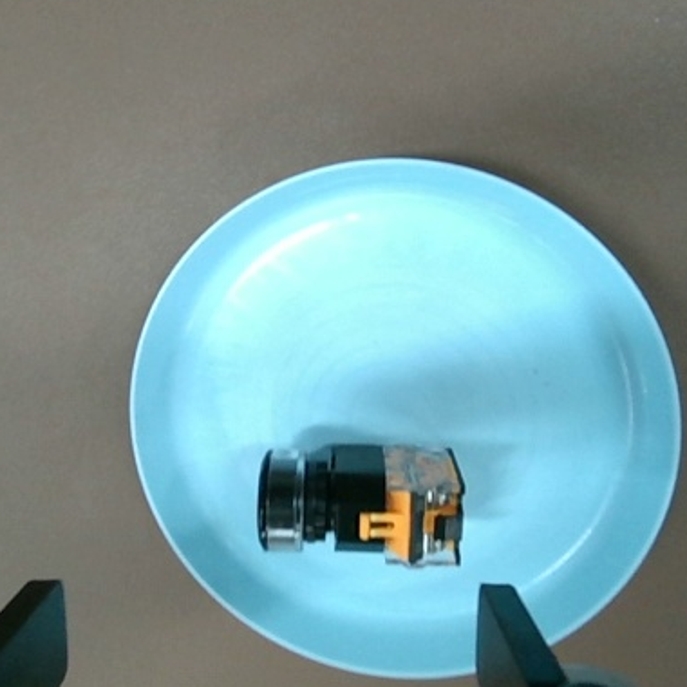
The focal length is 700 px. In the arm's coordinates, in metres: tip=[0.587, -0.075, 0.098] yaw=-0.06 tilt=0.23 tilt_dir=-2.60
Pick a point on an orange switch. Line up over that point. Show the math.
Orange switch: pixel (364, 501)
Where the gripper would land: (322, 503)
Gap right in the picture ~ 0.014 m
Gap up in the picture ~ 0.002 m
Picture right, in the arm's axes = (cos(yaw), sin(yaw)) = (cos(-0.06), sin(-0.06)) = (0.998, -0.060)
Picture up, in the arm's axes = (-sin(yaw), cos(yaw)) = (0.060, 0.998)
Move = gap right * picture right + gap up * picture up = 0.014 * (0.998, -0.060) + 0.002 * (0.060, 0.998) = (0.014, 0.001) m
New position = tip + move = (0.587, -0.075) + (0.014, 0.001) = (0.601, -0.074) m
Length of the move = sqrt(0.014**2 + 0.001**2) = 0.014 m
Lined up before the move (within 0.02 m)? 0.014 < 0.02, so yes
